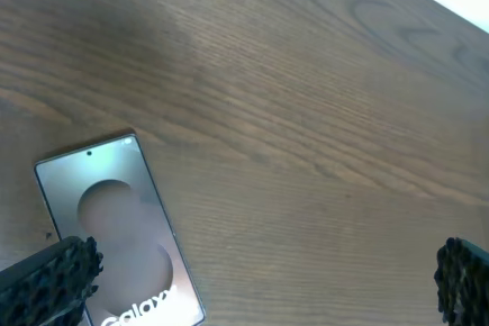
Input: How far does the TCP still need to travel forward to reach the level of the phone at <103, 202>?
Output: ~6.1in
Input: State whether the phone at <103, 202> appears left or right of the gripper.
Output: Left
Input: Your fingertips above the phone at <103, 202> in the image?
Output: No
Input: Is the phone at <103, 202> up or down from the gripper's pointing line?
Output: Down
